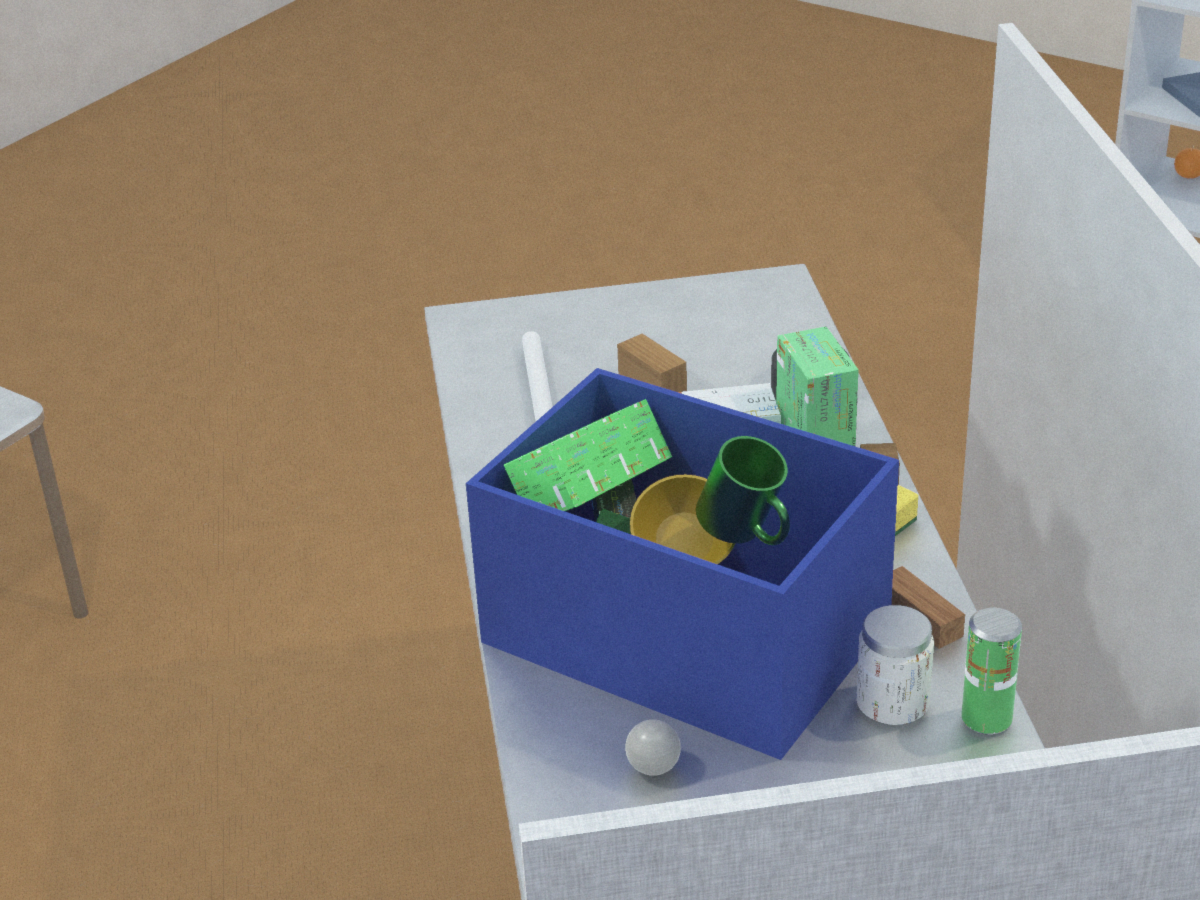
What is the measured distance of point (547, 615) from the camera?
2.152 meters

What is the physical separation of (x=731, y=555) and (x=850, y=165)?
2.993 meters

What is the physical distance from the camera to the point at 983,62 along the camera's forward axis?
562.9 cm

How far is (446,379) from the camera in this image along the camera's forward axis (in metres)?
2.694

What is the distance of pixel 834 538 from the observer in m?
2.017

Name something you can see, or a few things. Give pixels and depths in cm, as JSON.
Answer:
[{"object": "box", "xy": [817, 385], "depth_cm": 236.4}, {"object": "ball", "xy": [653, 747], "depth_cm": 201.9}]

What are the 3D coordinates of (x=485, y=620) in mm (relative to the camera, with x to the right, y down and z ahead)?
(-127, 189, 2215)

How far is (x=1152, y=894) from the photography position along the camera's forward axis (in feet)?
5.556

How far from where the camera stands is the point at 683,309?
2.820m

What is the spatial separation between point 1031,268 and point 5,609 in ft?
6.813

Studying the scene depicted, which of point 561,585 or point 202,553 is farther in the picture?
point 202,553

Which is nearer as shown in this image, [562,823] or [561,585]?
[562,823]

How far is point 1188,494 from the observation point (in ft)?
7.545

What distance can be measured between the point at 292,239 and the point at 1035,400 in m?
2.579

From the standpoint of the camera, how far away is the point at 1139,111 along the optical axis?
3810mm

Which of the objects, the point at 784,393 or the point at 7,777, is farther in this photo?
the point at 7,777

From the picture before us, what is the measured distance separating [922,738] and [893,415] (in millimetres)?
2157

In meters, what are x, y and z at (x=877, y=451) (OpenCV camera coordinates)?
(0.339, 0.002, 2.438)
